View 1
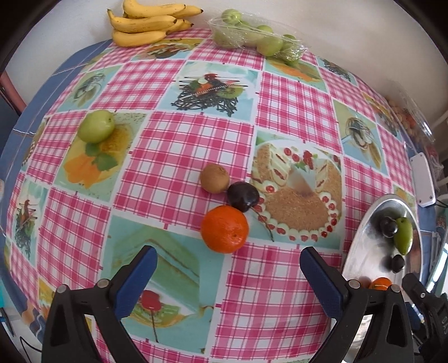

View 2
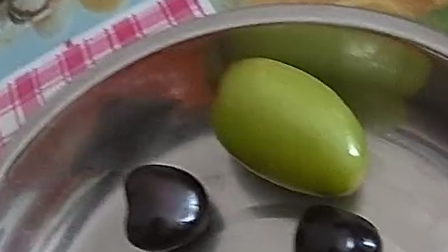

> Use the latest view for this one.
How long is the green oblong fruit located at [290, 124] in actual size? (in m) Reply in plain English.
Estimated 0.053 m.
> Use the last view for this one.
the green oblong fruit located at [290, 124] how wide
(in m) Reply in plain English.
Roughly 0.036 m.
